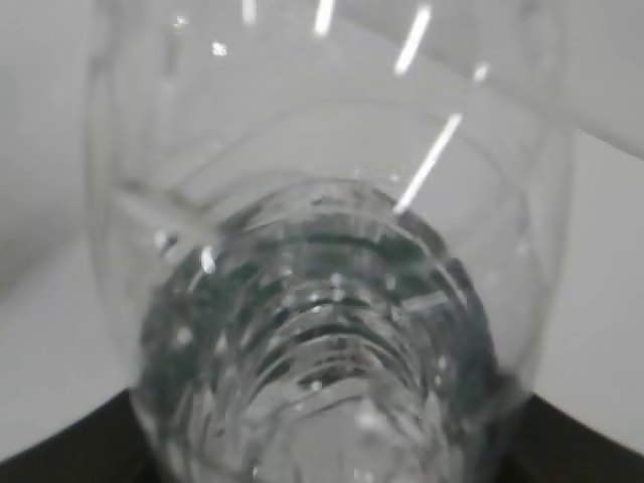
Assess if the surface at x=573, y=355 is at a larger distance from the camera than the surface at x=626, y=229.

no

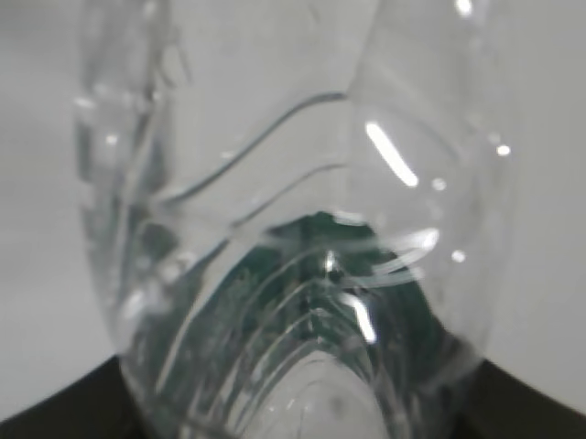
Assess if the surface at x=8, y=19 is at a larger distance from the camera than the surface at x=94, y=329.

no

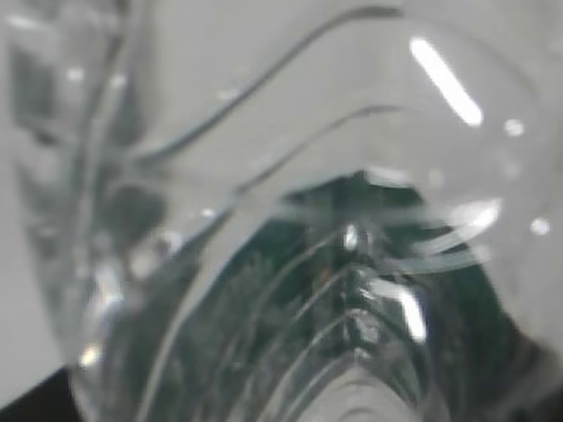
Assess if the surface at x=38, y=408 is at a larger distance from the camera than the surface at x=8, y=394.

no

